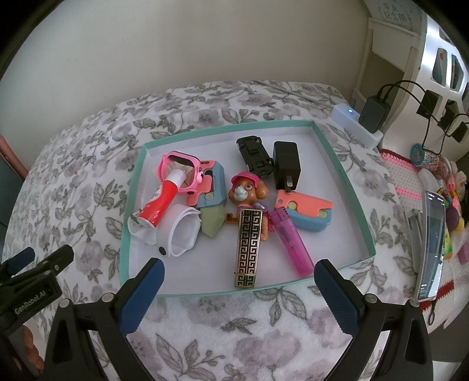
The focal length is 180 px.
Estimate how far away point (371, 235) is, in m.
0.166
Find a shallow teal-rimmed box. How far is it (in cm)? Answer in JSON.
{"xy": [354, 202], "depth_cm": 19.7}
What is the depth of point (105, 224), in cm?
23.1
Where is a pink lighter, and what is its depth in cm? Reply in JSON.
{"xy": [279, 217], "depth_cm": 18.5}
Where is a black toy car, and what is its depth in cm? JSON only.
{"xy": [256, 158], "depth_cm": 23.3}
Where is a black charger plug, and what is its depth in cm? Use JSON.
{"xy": [375, 111], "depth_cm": 21.5}
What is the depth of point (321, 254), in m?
0.190
